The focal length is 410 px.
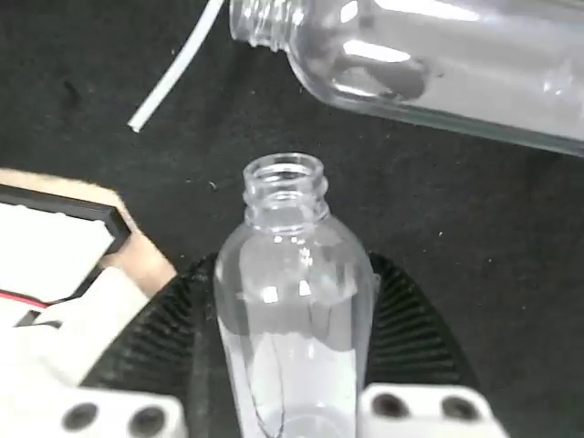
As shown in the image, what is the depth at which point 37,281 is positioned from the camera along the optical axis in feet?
0.544

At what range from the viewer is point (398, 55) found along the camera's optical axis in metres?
0.094

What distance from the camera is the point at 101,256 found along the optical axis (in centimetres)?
16.3

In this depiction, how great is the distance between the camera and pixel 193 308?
0.107 metres

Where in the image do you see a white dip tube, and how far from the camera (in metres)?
(174,73), 0.114 metres

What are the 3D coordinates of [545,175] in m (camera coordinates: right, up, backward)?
(0.087, 0.013, -0.140)

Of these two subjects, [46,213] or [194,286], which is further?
[46,213]

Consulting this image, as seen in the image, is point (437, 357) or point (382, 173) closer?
point (437, 357)

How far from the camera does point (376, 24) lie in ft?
0.304

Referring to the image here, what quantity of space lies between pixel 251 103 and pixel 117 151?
5.1 centimetres

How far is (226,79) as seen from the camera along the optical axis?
13.2 centimetres

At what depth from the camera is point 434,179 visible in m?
0.143

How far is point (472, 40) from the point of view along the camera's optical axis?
0.303ft

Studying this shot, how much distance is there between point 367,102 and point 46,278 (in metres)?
0.142

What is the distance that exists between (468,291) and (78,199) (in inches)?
6.06

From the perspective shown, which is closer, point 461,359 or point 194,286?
point 461,359

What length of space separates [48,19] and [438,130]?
12.6 centimetres

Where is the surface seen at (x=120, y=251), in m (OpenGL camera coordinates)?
(-0.067, -0.015, -0.166)
